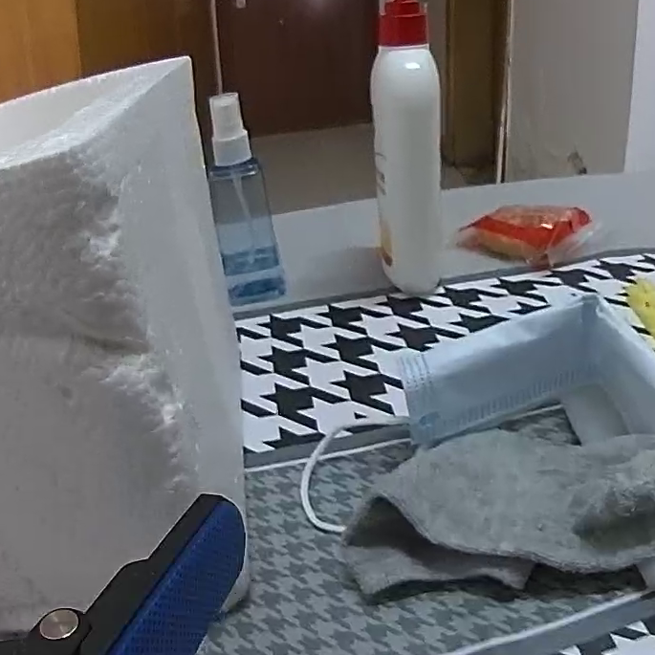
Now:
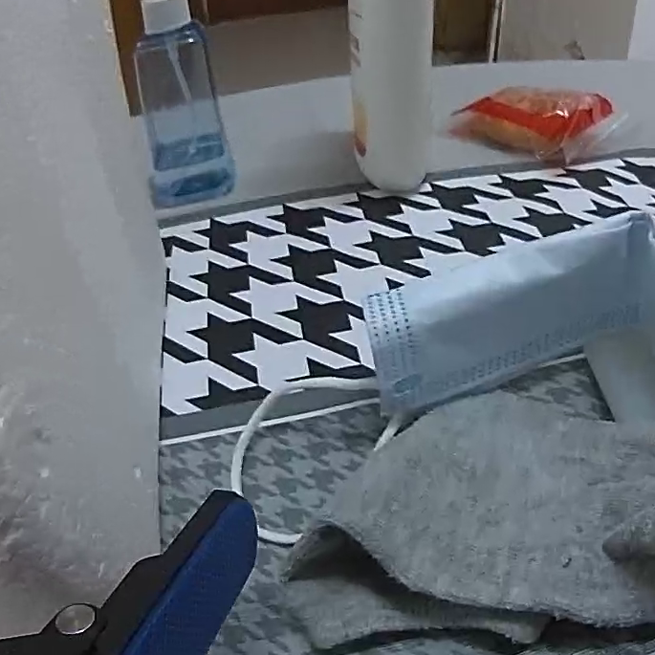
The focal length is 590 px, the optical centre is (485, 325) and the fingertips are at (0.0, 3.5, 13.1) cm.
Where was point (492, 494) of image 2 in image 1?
[488, 487]
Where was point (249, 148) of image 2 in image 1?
[296, 259]
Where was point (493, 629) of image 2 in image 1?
[490, 574]
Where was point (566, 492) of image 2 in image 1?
[542, 490]
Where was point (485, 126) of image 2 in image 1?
[485, 239]
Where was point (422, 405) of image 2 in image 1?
[440, 437]
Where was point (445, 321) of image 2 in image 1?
[453, 374]
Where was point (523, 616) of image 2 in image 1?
[510, 561]
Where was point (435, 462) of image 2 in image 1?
[449, 466]
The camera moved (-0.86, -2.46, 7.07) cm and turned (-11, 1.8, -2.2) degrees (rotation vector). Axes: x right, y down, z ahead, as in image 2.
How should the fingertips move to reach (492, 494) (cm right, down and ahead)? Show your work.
Match in image 1: (488, 487)
Lens distortion: small
With the camera's turn undone = (488, 487) rotated by (11, -1.8, 2.2) degrees = (466, 370)
Shift in y = 370 - 494 = -124 px
Pixels from centre = 370 - 325 = 45 px
Depth = (focal length * move down - pixels from centre * move ahead) / shift = (590 * (-2.46) - 45 * 7.07) / (-124) = (-1451.4 - 318.15) / (-124) = -1769.55 / (-124) = 14.3 cm
Right of the camera = (x - centre x) * depth / focal length = (492 - 485) * 14.3 / 590 = 0.2 cm
Down from the camera = (y - centre y) * depth / focal length = (494 - 325) * 14.3 / 590 = 4.1 cm
Offset = (right, down, depth) - fingertips = (0.2, 4.1, 14.3) - (0.0, 3.5, 13.1) = (0.2, 0.6, 1.2) cm
Between the fingers? maybe
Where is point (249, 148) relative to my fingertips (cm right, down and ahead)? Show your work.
Match in image 1: (296, 259)
Lens distortion: too large to triangulate
Depth by eye ~ 30.5 cm
Right of the camera ~ -13.4 cm
Down from the camera ~ -10.0 cm
Offset = (right, down, depth) - fingertips = (-13.4, -10.0, 30.5) - (0.0, 3.5, 13.1) = (-13.4, -13.5, 17.4) cm
Between the fingers? no
